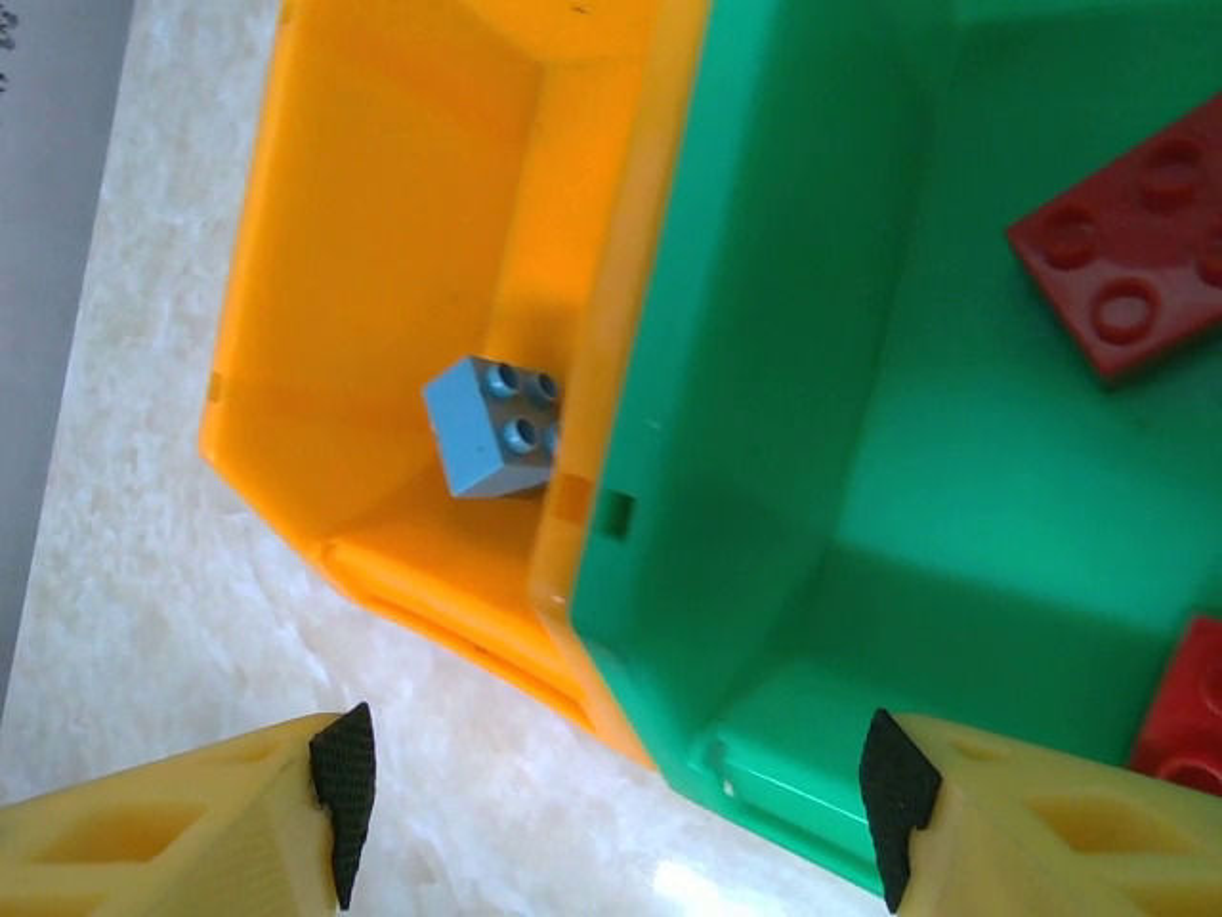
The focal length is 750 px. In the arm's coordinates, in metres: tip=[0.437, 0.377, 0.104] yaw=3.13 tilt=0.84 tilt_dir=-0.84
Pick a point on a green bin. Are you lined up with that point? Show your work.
Green bin: pixel (841, 383)
Going straight down, the gripper lands at: (830, 679)
Error right in the picture ≈ 0.006 m
Error up in the picture ≈ 0.059 m
Picture right, in the arm's axes = (cos(yaw), sin(yaw)) = (cos(3.13), sin(3.13)) = (-1.000, 0.012)
Picture up, in the arm's axes = (-sin(yaw), cos(yaw)) = (-0.012, -1.000)
Move = error right × picture right + error up × picture up = 0.006 × (-1.000, 0.012) + 0.059 × (-0.012, -1.000) = (-0.007, -0.059) m
New position = tip + move = (0.437, 0.377) + (-0.007, -0.059) = (0.430, 0.318) m
Distance to move = √((-0.007)² + (-0.059)²) = 0.059 m
Lined up (within 0.02 m)? 0.059 ≥ 0.02, so no
